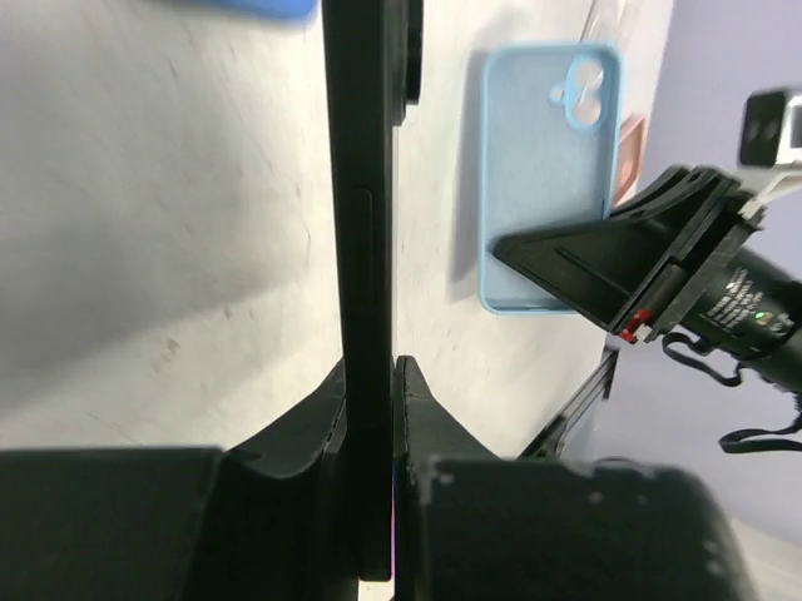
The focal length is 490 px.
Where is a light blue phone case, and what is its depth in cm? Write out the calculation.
Location: (546, 172)
Opposite edges: (480, 177), (614, 179)
Apparent size = √((614 − 480)² + (179 − 177)²) = 134 px
Physical size ≈ 7.6 cm
Depth = focal length × physical size ÷ apparent size = 490 × 7.6 ÷ 134 = 27.8 cm
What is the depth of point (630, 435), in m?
0.804
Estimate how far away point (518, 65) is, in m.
0.275
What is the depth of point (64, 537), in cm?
3.1
